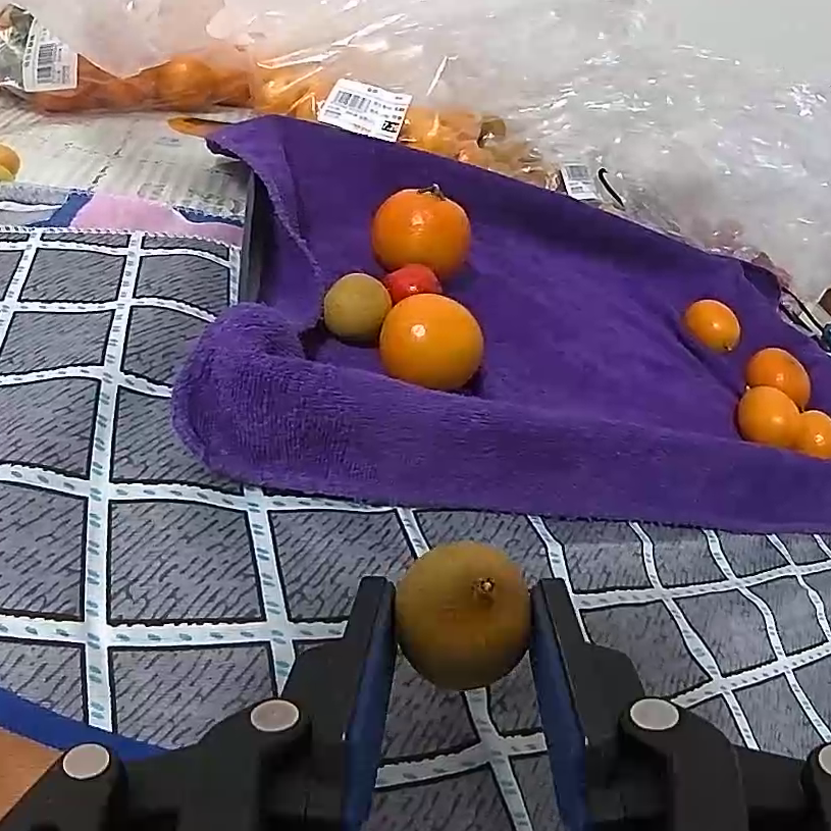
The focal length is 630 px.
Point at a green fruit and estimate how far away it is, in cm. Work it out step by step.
Position in the image: (462, 601)
Endpoints: (454, 542), (471, 688)
Apparent span = √((471 - 454)² + (688 - 542)²) = 147 px
Physical span ≈ 2.7 cm
Distance from the camera = focal length × physical span / apparent span = 630 × 2.7 / 147 = 11.6 cm
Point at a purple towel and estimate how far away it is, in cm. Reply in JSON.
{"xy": [650, 449], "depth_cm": 19.2}
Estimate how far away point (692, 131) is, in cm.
39.5
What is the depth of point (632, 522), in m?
0.21
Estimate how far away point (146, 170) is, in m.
0.26
